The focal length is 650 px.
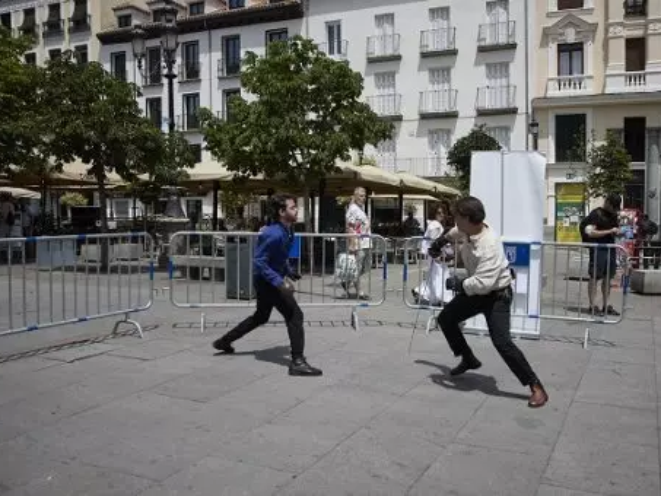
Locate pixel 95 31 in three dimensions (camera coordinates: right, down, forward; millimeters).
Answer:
(-15974, -14781, 45493)

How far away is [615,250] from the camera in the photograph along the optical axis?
8.99 metres

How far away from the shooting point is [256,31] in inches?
1532

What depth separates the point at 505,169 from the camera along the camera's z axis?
7608 millimetres

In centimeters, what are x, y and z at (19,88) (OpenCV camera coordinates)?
(-795, -410, 1722)

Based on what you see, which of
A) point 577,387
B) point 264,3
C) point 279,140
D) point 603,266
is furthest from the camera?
point 264,3

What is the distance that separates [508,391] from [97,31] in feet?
152

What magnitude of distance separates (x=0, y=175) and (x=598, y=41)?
2618 cm

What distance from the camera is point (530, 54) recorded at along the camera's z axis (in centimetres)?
3176

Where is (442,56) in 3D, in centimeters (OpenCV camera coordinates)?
(584, -996, 3359)

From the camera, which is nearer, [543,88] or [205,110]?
[205,110]

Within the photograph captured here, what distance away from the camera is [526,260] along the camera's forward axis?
24.6 ft

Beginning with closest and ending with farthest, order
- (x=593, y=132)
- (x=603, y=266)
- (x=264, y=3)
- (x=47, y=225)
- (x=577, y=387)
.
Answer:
1. (x=577, y=387)
2. (x=603, y=266)
3. (x=47, y=225)
4. (x=593, y=132)
5. (x=264, y=3)

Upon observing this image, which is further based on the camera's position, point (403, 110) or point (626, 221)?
point (403, 110)

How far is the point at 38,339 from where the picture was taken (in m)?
7.76

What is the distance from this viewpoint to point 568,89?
31044 millimetres

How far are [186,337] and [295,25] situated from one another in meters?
33.0

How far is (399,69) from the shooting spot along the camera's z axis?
114 feet

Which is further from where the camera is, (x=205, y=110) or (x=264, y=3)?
(x=264, y=3)

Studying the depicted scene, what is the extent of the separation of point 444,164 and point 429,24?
746cm

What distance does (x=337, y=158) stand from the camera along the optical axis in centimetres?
1523

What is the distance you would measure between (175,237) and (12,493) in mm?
5629

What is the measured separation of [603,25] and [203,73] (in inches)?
925
